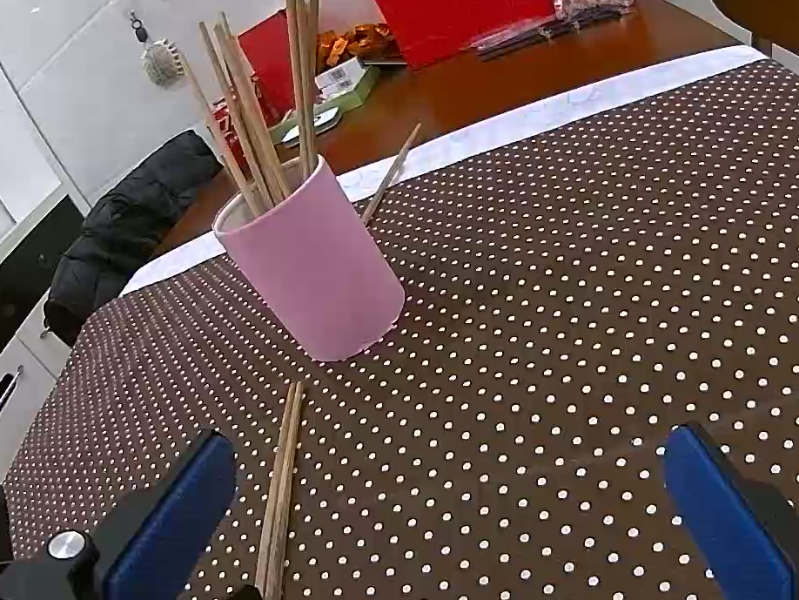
A string stretched from the chopstick near (402, 156) to the pink cup near (310, 258) would measure 27.2cm.
A gripper closing on the pink cup near (310, 258) needs an opening of about 7.7cm.
Between the pink cup near (310, 258) and the chopstick near (402, 156), the one lying at greater depth is the chopstick.
